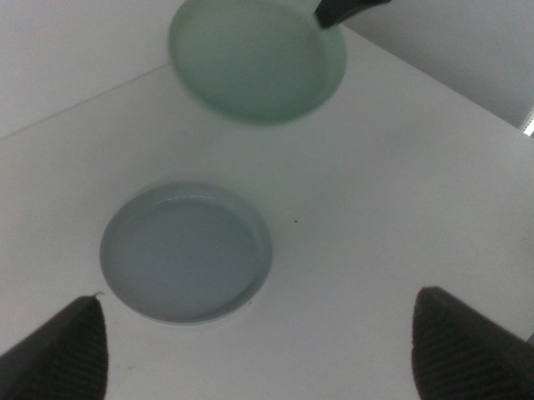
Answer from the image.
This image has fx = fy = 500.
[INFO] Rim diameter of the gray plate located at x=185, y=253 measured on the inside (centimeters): 16.9
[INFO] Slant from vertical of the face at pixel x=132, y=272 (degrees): 87
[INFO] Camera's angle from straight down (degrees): 39
